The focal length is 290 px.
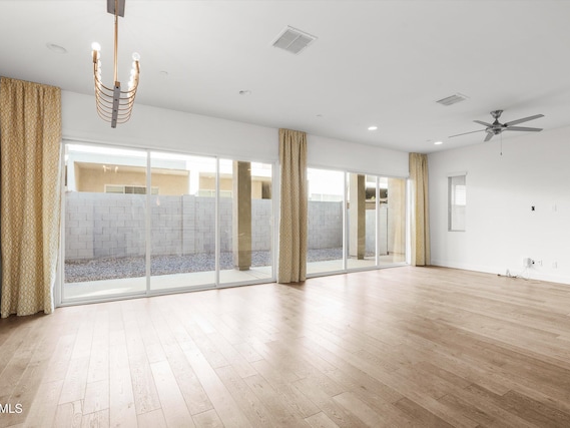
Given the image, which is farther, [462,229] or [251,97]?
[462,229]

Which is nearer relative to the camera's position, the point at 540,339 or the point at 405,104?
the point at 540,339

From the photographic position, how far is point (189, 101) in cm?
428

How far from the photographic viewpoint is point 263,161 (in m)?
5.59

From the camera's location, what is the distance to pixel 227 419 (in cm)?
174

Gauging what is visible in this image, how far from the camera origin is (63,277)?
3900mm

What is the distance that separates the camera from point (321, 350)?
2.69 m

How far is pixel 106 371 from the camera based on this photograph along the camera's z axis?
2232 millimetres

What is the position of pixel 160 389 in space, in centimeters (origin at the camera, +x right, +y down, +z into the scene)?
(-87, 123, 202)

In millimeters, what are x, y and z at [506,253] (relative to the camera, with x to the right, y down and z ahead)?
(4742, 841, 6565)

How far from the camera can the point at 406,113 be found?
4.94 meters

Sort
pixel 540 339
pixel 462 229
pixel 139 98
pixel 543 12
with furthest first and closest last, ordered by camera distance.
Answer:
pixel 462 229, pixel 139 98, pixel 540 339, pixel 543 12

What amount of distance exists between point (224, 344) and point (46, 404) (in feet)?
4.48

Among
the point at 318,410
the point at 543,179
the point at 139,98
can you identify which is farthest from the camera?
the point at 543,179

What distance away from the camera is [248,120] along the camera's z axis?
5.19 m

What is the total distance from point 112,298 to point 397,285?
474cm

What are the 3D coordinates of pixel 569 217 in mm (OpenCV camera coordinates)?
(5281, 56, 5742)

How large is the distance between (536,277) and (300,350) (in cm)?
600

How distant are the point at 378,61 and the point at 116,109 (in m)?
2.71

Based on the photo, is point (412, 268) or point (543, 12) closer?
point (543, 12)

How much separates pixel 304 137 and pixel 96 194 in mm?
3767

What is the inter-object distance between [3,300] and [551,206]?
896 cm

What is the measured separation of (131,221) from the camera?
4460mm
